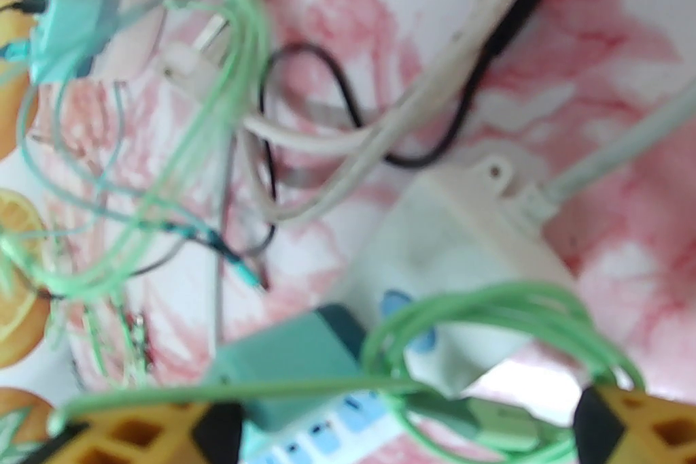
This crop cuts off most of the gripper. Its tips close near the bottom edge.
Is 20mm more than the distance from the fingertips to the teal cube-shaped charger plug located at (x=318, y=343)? No
